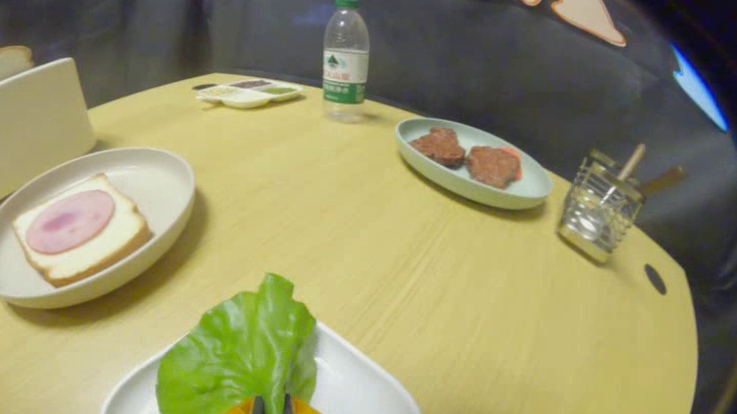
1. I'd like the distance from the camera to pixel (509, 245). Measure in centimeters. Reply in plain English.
From the viewpoint of this photo, pixel (509, 245) is 30.3 centimeters away.
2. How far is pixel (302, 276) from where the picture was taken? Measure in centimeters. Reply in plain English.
Measured from the camera, pixel (302, 276) is 22.3 centimeters away.
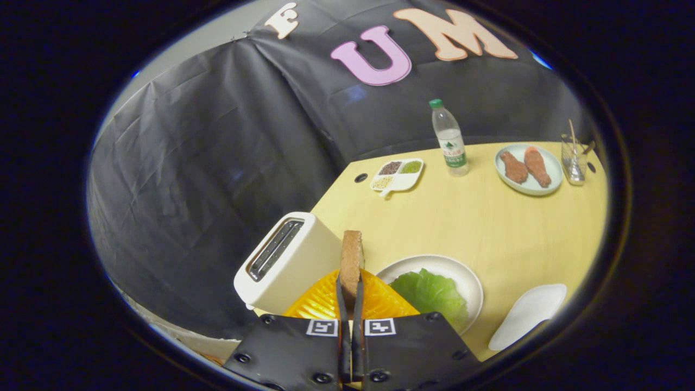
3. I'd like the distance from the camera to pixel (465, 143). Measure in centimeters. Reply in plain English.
From the viewpoint of this photo, pixel (465, 143) is 55.5 centimeters away.
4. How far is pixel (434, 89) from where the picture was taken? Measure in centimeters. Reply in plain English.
Measured from the camera, pixel (434, 89) is 44.6 centimeters away.
